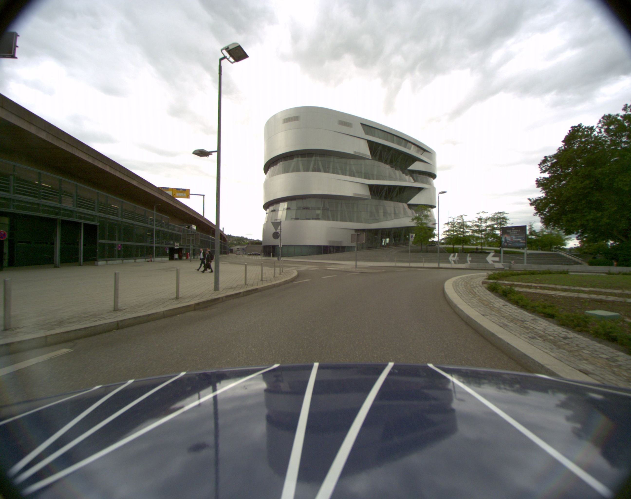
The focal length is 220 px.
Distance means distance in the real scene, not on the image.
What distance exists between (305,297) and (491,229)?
2657 inches

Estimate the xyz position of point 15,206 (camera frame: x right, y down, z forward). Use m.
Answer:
(-19.83, -2.99, 14.59)

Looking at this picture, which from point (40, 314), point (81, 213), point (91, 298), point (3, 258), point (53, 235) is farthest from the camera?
point (53, 235)

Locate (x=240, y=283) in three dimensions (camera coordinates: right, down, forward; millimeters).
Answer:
(-3710, 1532, 10840)

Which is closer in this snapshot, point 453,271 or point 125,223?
point 453,271

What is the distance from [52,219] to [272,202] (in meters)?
60.7

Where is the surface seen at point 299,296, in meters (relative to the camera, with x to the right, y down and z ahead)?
(-0.64, 1.67, 8.35)

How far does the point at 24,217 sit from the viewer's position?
60.1 feet

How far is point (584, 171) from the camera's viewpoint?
31349mm

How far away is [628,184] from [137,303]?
49.7 m

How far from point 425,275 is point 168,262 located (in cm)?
3129

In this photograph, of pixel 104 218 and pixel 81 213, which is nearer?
pixel 81 213

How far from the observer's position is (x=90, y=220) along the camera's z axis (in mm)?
20185

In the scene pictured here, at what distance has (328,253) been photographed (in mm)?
67633

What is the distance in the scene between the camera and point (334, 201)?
236ft

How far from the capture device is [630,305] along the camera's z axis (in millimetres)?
5513

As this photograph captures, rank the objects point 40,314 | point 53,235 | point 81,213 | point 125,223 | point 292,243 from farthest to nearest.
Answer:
point 292,243
point 125,223
point 53,235
point 81,213
point 40,314

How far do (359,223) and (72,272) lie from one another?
218 ft

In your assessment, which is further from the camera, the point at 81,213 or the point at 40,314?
the point at 81,213

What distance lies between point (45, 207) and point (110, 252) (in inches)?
292

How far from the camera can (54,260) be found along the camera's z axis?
21.0 metres

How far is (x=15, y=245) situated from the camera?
20.0m

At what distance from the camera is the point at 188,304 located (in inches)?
254
